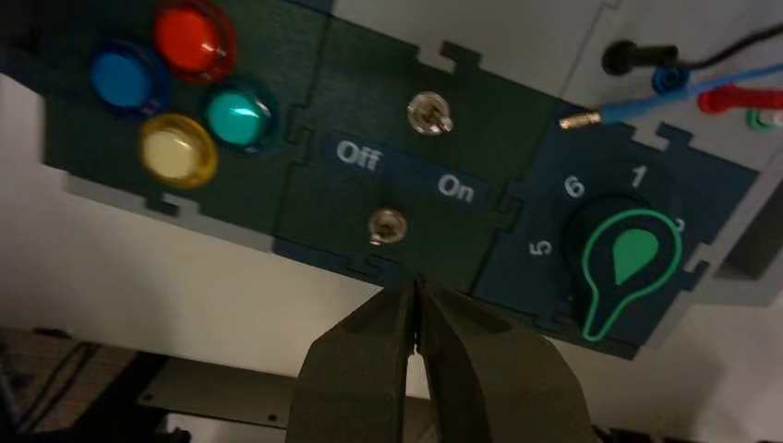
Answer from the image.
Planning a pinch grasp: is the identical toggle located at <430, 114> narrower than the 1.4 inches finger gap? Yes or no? Yes.
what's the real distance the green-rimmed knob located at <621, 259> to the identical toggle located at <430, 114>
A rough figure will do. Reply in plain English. About 4 inches.
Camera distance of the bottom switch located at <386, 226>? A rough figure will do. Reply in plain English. The depth is 7 inches.
